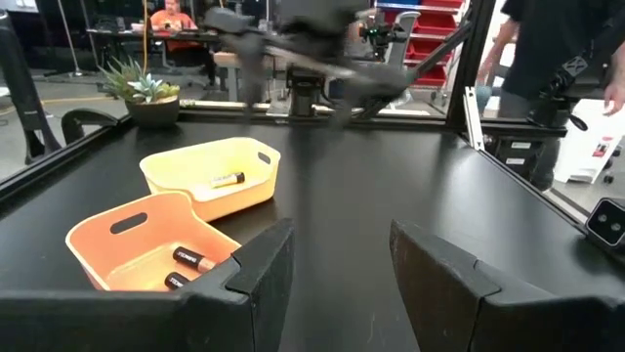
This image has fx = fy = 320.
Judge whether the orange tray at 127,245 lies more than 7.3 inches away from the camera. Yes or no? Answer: Yes
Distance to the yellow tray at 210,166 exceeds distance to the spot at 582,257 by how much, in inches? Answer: 4.1 inches
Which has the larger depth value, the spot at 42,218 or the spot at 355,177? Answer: The spot at 355,177
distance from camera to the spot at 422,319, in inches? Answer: 3.2 inches
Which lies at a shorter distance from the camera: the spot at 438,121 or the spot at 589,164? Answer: The spot at 438,121
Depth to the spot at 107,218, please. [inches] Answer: 10.9 inches
